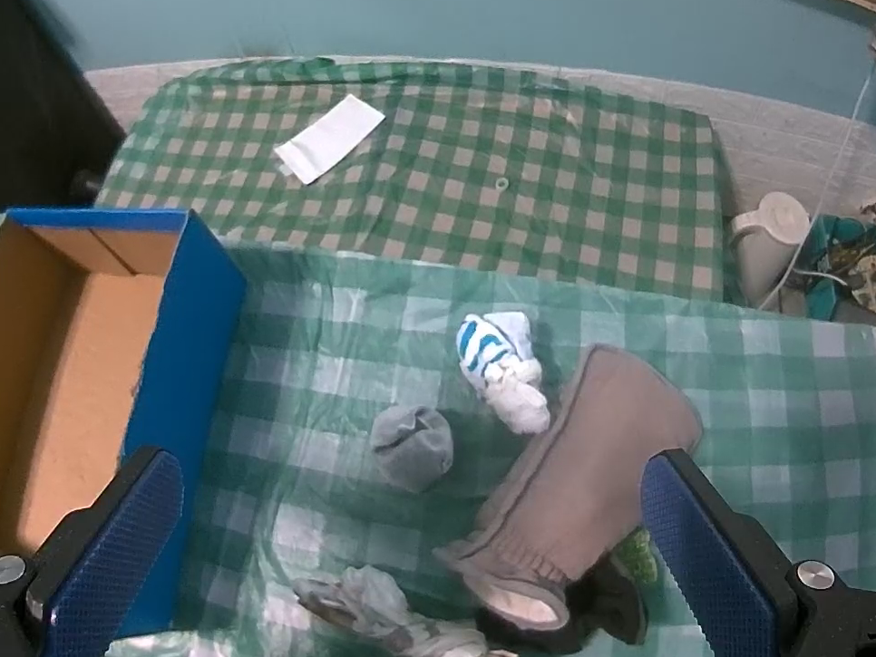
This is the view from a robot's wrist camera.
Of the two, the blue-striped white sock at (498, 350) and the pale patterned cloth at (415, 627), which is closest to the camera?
Of the blue-striped white sock at (498, 350) and the pale patterned cloth at (415, 627), nearest the camera position is the pale patterned cloth.
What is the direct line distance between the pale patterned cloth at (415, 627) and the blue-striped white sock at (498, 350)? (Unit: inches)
The estimated distance from the blue-striped white sock at (498, 350) to the pale patterned cloth at (415, 627) is 7in.
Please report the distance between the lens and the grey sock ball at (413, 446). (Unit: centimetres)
The grey sock ball at (413, 446) is at a depth of 35cm.
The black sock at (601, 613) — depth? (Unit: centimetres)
Along the camera's viewing axis, the black sock at (601, 613) is 29cm out.
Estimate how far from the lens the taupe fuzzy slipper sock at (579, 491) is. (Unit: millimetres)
From where the picture was taken, the taupe fuzzy slipper sock at (579, 491) is about 308mm away.
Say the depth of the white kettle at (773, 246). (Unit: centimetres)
In this image, the depth of the white kettle at (773, 246) is roughly 92cm.
